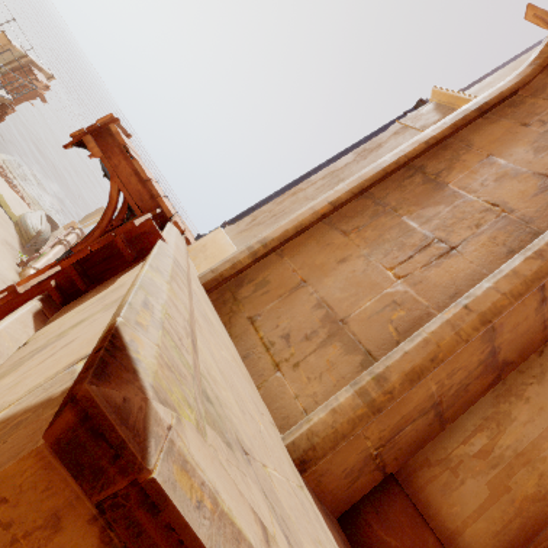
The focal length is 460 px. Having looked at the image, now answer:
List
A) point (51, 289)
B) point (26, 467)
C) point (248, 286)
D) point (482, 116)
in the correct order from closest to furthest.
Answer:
point (26, 467)
point (51, 289)
point (248, 286)
point (482, 116)

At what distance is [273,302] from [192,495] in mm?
3893

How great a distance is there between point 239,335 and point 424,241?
6.85ft

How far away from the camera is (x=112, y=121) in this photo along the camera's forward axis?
254 inches

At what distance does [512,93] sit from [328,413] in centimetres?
495

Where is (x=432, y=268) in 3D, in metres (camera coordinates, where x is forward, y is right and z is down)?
(4.35, 1.53, -0.06)

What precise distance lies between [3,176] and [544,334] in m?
36.0

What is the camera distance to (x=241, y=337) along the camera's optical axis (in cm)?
480

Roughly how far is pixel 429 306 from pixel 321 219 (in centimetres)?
193

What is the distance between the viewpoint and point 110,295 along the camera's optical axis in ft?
9.08

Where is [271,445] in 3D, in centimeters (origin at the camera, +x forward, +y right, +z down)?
(301, 1, 100)

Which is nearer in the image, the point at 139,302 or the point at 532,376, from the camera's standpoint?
the point at 139,302

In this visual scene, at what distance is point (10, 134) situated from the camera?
1969 inches

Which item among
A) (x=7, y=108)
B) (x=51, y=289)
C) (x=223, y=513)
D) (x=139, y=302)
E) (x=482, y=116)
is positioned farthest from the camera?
(x=7, y=108)

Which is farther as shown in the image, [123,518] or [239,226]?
[239,226]

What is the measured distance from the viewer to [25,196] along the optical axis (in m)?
38.1

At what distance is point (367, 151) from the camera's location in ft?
22.0

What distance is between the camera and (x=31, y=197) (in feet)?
131

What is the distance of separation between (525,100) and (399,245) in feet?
9.87

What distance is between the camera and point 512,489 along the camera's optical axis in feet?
12.0

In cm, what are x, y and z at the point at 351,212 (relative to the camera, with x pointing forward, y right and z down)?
(547, 95, -76)

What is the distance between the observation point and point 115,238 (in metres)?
3.62

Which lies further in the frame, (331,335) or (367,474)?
(331,335)
